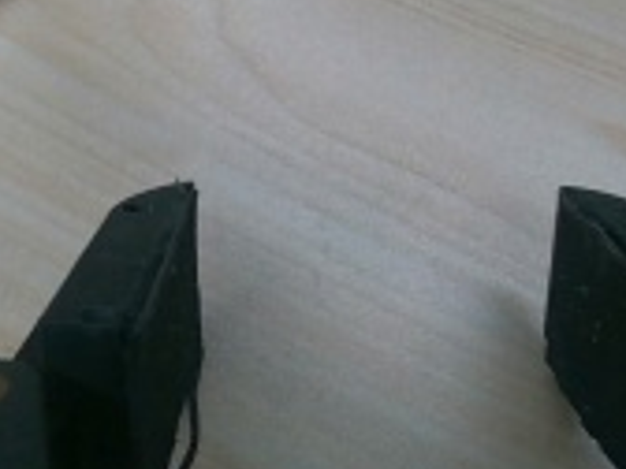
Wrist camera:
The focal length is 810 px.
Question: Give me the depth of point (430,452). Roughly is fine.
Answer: Around 4 inches.

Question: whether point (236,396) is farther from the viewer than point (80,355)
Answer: Yes

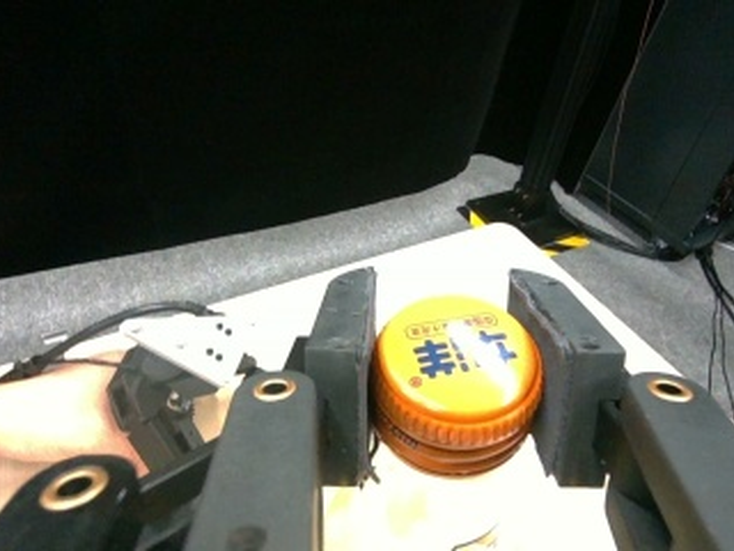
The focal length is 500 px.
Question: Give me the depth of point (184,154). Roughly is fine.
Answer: Around 45 inches.

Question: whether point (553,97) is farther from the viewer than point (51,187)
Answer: Yes

